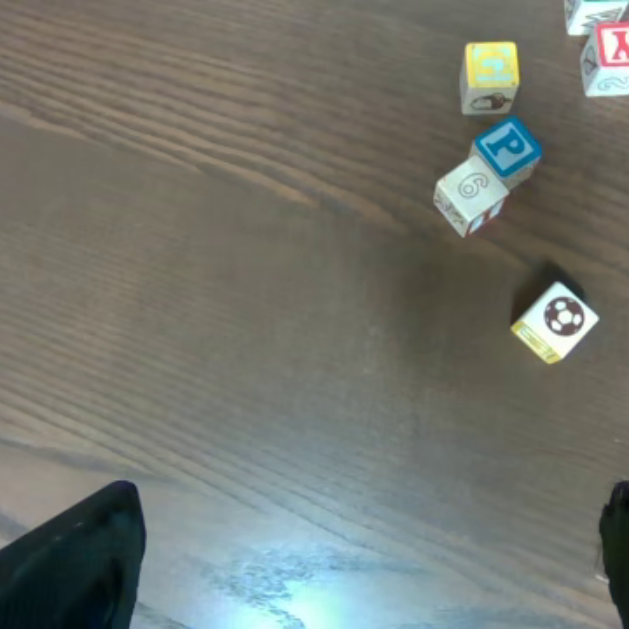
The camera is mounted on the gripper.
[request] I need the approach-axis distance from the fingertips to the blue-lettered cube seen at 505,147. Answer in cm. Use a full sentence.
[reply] In the pointing direction, the distance still to close between the jaws and the blue-lettered cube seen at 505,147 is 26.3 centimeters.
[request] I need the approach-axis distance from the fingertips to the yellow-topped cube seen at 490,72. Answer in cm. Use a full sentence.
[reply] In the pointing direction, the distance still to close between the jaws and the yellow-topped cube seen at 490,72 is 29.4 centimeters.
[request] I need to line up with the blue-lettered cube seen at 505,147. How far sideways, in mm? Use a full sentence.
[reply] Relative to the jaws, the side-to-side position of the blue-lettered cube seen at 505,147 is 80 millimeters to the right.
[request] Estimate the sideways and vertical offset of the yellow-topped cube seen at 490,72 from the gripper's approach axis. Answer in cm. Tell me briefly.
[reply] It's 7.3 centimeters to the right and 5.4 centimeters up.
